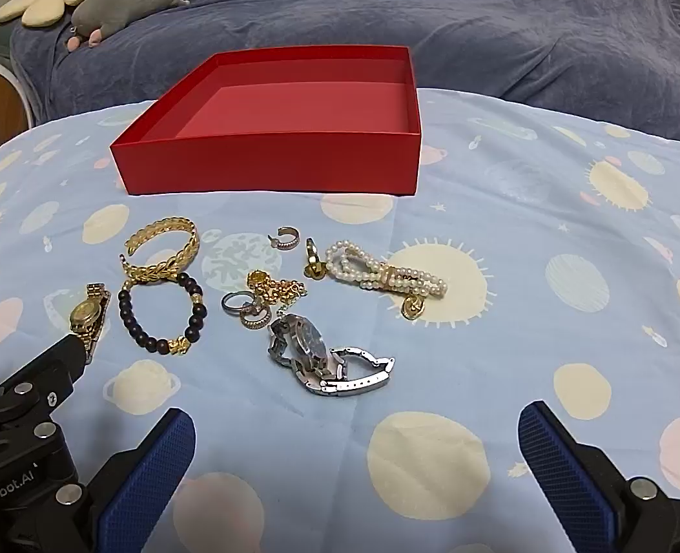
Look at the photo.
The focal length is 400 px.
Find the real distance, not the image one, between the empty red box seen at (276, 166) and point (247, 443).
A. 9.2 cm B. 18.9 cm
B.
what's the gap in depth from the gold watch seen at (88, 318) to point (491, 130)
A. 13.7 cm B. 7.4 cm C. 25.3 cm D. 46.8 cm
A.
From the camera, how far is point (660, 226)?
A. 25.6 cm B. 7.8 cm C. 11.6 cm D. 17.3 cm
A.
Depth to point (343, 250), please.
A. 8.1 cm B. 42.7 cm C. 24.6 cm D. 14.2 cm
C.
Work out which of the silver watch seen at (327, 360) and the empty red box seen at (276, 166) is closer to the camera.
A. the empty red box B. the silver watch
B.
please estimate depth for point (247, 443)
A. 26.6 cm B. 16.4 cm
B.
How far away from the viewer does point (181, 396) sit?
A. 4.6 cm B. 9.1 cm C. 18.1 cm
C.
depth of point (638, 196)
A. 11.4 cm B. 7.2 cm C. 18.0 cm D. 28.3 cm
D.
